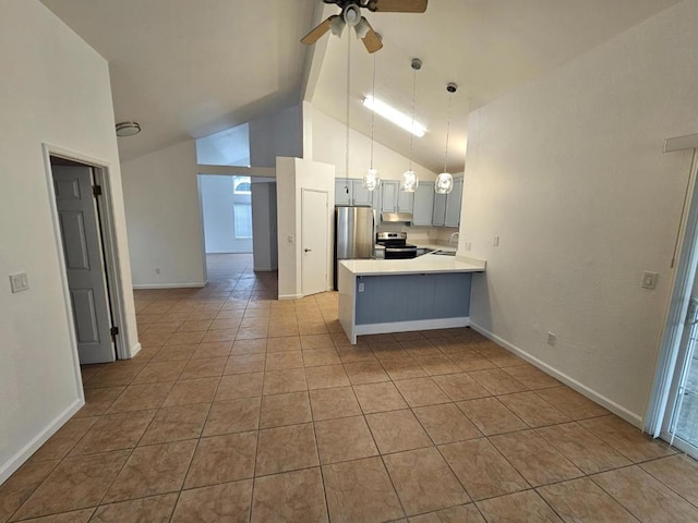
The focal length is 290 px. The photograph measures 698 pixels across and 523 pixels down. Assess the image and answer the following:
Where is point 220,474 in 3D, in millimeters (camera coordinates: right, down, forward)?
(-746, 1242, 1680)

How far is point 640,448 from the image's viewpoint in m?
1.92

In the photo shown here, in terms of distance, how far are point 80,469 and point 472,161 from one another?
14.7ft

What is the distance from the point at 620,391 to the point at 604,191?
1.55 meters

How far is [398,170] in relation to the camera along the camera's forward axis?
659 centimetres

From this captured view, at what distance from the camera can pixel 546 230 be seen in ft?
9.00

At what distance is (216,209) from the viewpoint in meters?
10.6

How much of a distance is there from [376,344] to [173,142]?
4.94m

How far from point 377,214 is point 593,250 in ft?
14.1

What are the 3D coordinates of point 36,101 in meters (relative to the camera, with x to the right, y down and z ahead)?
(-1.99, -1.02, 1.84)

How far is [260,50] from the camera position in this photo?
134 inches

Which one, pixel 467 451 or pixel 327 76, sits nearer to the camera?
pixel 467 451

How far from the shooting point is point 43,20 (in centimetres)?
188

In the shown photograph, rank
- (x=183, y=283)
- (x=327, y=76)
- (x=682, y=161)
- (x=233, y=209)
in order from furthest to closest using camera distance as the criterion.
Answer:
1. (x=233, y=209)
2. (x=183, y=283)
3. (x=327, y=76)
4. (x=682, y=161)

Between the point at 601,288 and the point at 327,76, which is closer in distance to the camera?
the point at 601,288

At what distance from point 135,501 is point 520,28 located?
14.1 feet

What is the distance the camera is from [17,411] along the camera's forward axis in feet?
5.61

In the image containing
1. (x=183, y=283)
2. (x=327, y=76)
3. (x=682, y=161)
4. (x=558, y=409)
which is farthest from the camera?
(x=183, y=283)

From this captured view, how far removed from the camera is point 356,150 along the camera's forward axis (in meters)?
6.36

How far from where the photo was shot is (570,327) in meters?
2.56

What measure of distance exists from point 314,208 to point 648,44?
4.24 metres

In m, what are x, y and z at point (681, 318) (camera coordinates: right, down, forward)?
(2.16, 0.37, 1.88)

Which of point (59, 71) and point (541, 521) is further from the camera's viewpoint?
point (59, 71)
